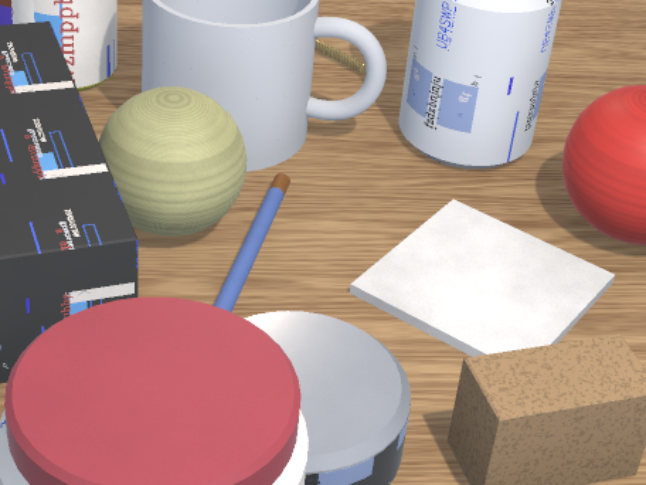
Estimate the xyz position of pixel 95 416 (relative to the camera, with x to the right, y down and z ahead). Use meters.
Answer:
(-0.062, 0.047, 0.370)

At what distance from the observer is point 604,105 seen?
0.618m

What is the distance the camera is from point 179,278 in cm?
59.3

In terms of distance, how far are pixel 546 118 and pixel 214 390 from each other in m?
0.395

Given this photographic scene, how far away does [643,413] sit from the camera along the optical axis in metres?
0.499

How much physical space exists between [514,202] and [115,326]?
30.9cm

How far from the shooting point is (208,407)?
377 mm

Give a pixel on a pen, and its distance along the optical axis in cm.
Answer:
(252, 243), 60.5 cm

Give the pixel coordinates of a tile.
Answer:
(482, 284)

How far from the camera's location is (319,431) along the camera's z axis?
47.7cm

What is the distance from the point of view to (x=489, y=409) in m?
0.483

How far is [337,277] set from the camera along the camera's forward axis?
23.76 inches

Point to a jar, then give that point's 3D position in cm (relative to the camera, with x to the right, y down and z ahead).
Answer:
(152, 448), at (-4.5, 5.5, 36.2)

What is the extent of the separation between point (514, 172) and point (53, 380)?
358 millimetres

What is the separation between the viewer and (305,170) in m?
0.669

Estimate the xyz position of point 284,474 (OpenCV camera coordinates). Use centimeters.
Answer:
(-1.1, 6.5, 38.1)

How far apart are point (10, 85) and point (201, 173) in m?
0.093
